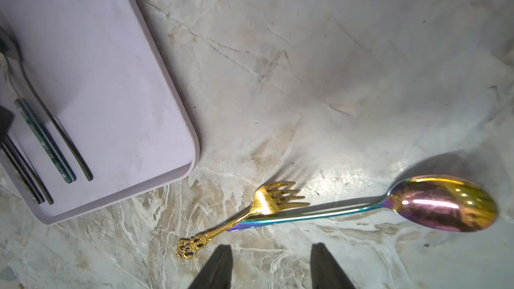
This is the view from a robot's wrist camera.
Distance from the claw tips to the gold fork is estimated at 8.7 centimetres.
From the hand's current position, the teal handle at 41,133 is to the left.
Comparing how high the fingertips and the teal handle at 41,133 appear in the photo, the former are lower.
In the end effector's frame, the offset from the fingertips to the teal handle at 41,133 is 30.5 centimetres to the left, 2.1 centimetres down and 17.3 centimetres forward.
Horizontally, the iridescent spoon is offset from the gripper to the right.
